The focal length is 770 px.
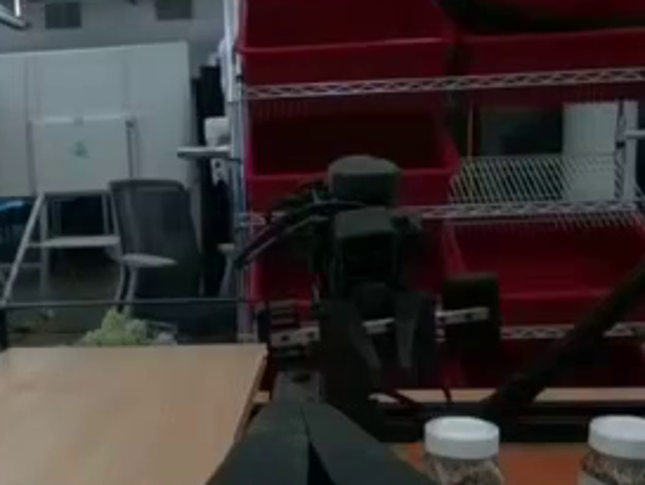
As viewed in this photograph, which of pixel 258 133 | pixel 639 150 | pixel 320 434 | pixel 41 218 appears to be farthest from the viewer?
pixel 41 218

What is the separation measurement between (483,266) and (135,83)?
3089mm

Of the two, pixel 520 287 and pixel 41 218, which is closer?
pixel 520 287

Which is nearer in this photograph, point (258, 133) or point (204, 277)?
point (258, 133)

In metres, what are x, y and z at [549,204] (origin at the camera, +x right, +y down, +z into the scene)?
(0.614, -0.099, 2.195)

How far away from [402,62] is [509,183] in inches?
20.47

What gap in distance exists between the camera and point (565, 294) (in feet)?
7.028

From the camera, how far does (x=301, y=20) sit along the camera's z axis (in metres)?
2.232

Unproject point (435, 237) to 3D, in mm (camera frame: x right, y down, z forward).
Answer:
(309, -9, 2193)

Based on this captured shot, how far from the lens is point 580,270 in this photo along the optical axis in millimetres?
2232

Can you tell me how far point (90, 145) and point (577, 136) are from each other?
3.088 m

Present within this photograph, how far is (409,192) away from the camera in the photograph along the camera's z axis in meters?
2.116

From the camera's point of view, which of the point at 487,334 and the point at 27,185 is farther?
the point at 27,185

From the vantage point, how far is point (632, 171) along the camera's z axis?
2488 millimetres

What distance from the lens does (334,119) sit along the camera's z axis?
84.22 inches

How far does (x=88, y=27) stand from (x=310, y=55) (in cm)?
331.3

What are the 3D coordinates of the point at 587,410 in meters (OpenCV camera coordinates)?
(0.264, 0.170, 0.789)

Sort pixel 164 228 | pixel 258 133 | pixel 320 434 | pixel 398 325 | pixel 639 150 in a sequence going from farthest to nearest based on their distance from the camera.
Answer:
1. pixel 164 228
2. pixel 639 150
3. pixel 258 133
4. pixel 398 325
5. pixel 320 434

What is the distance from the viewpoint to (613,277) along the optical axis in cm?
221.9

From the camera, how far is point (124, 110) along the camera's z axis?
467.6 cm

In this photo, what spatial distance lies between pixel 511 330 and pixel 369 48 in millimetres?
844

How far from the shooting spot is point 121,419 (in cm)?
38.0

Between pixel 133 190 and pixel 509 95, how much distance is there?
1.895 m
